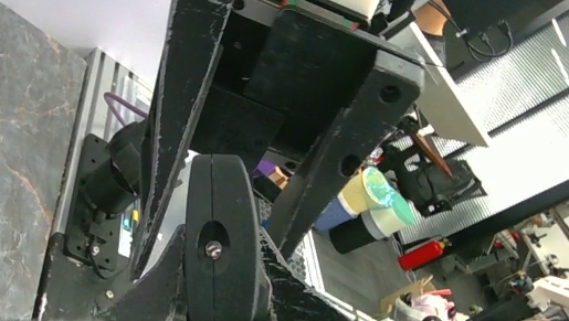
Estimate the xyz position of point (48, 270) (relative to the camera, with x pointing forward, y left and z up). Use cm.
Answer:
(48.3, 25.5, -11.9)

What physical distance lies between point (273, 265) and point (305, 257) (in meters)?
0.87

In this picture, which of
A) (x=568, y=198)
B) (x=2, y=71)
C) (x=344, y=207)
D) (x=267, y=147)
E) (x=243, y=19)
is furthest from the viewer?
(x=568, y=198)

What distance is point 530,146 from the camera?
3.97 meters

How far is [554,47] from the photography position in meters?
4.14

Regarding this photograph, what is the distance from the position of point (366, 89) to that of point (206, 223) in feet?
0.36

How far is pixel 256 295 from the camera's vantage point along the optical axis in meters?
0.09

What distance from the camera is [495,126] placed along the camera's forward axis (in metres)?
4.20

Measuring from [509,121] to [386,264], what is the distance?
1.58 m

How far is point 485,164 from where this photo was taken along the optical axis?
405.2 cm

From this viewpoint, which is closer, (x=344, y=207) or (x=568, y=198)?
(x=344, y=207)

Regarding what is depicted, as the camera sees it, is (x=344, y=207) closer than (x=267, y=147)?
No

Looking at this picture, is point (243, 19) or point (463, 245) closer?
point (243, 19)

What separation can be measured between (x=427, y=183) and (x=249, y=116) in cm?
361.9

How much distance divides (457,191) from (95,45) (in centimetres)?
336.9

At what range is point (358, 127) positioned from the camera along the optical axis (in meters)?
0.19

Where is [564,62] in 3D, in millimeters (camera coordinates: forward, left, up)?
(4073, -2212, 784)

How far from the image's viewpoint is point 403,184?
3.68 metres

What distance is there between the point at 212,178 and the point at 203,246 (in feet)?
0.05

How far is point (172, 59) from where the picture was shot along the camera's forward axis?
17.5 centimetres

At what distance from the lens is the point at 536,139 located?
3.97 m

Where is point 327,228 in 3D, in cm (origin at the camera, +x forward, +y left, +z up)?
(306.0, -26.1, -43.5)

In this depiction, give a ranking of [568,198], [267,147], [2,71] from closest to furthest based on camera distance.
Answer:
1. [267,147]
2. [2,71]
3. [568,198]
